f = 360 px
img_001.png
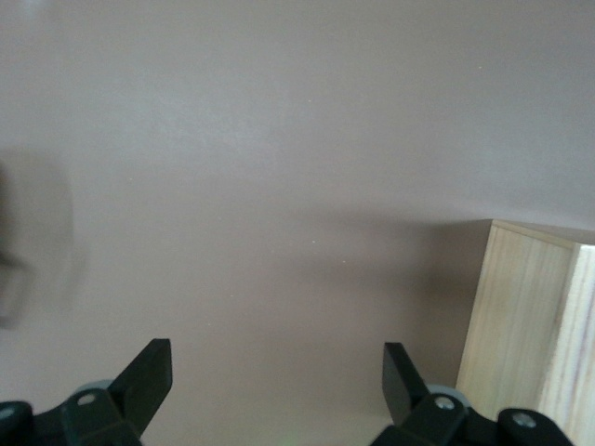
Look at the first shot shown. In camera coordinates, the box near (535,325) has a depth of 49.5 cm.
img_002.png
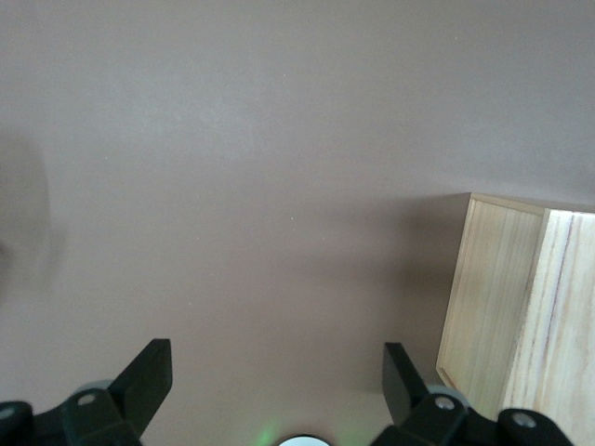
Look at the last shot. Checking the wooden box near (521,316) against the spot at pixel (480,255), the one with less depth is the wooden box near (521,316).
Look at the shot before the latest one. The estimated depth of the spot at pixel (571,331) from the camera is 44.6 cm.
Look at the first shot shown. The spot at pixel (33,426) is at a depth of 10.0 cm.
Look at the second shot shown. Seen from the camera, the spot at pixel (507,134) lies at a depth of 61.9 cm.
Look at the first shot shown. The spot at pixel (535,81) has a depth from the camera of 60.5 cm.
